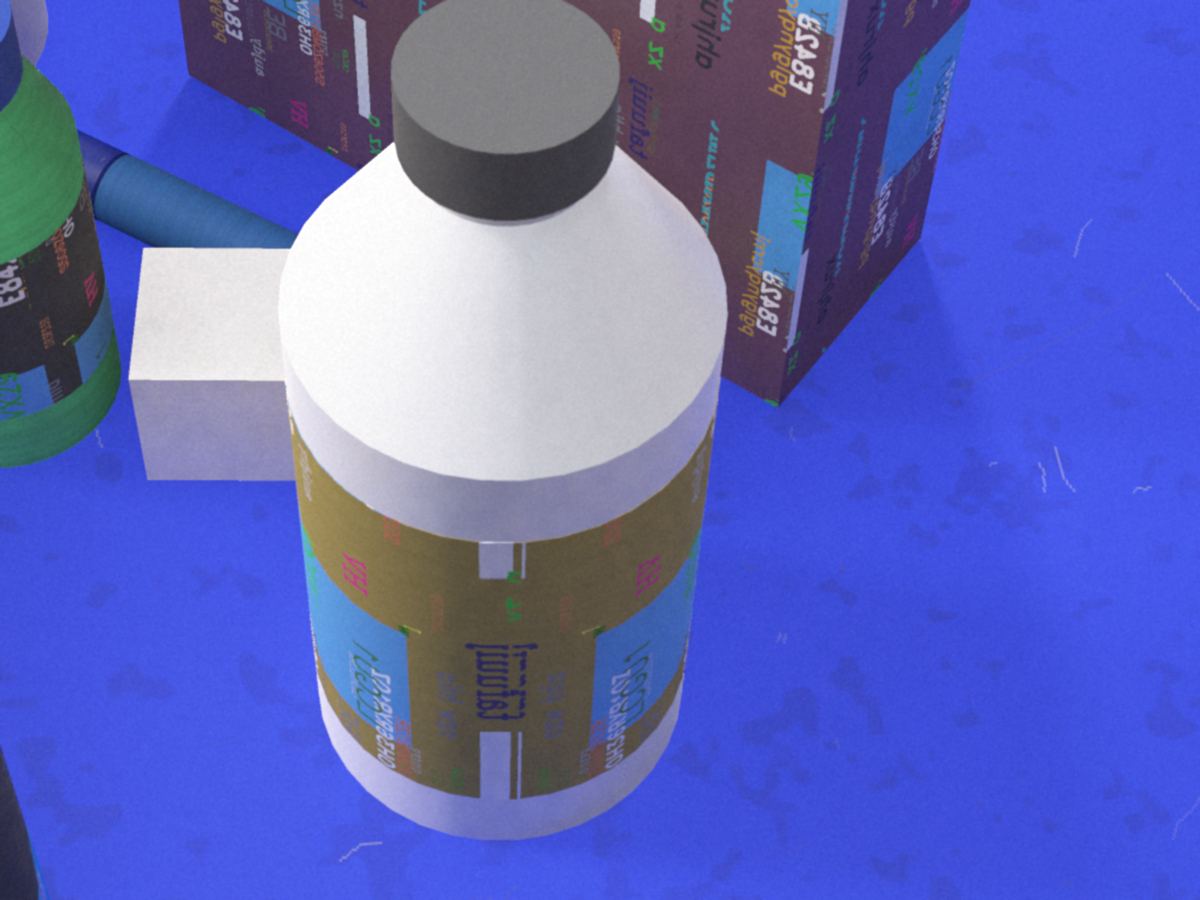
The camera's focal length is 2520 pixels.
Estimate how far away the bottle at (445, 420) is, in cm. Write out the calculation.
True span ≈ 6.3 cm
Opposite edges: (289, 420), (714, 420)
Apparent span = 714 - 289 = 425 px
Depth = focal length * true span / apparent span = 2520 * 6.3 / 425 = 37.4 cm
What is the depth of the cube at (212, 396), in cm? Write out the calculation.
True span ≈ 4.4 cm
Opposite edges: (212, 248), (212, 479)
Apparent span = 479 - 248 = 231 px
Depth = focal length * true span / apparent span = 2520 * 4.4 / 231 = 48.0 cm
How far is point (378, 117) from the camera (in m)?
0.507
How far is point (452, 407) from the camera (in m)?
0.345
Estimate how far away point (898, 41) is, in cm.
44.1
